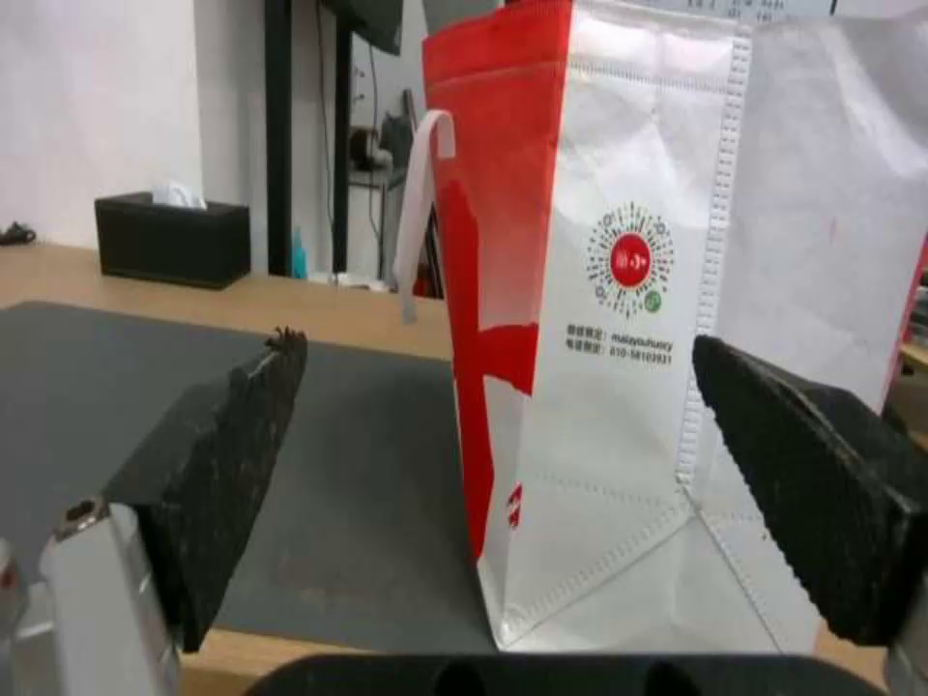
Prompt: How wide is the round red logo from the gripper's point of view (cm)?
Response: 2.2 cm

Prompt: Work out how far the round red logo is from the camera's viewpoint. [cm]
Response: 24.7 cm

